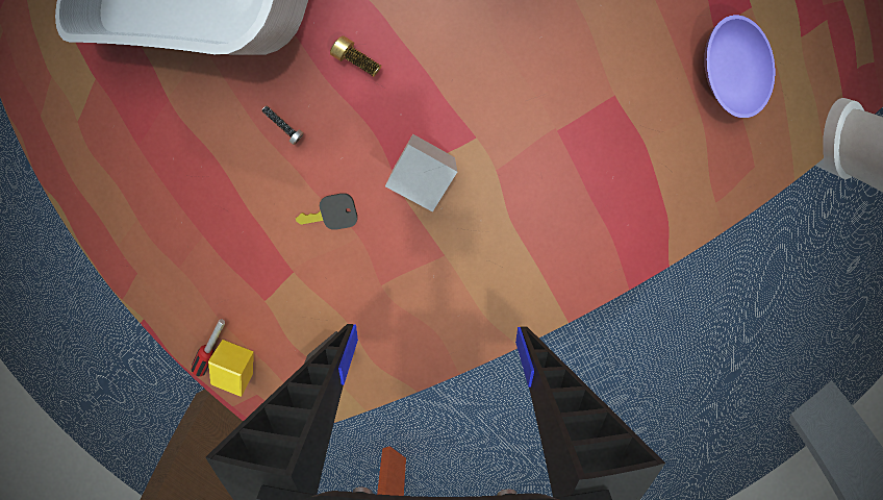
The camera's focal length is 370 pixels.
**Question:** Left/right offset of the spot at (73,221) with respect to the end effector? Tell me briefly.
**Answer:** For the spot at (73,221): 41.0 cm left.

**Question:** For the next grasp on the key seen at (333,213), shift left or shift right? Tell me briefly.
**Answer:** Left, I think.

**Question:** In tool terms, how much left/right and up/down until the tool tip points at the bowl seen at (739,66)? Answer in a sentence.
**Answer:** Adjust 24.7 cm right and 15.9 cm up.

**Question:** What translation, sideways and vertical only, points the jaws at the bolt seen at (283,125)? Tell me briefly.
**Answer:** Approximately 10.8 cm left and 9.1 cm up.

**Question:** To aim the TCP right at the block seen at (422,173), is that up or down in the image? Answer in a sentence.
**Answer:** Go up.

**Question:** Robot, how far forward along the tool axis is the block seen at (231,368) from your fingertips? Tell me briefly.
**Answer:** 10.4 cm ahead.

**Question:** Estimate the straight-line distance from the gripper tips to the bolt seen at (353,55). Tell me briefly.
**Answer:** 17.8 cm in a straight line.

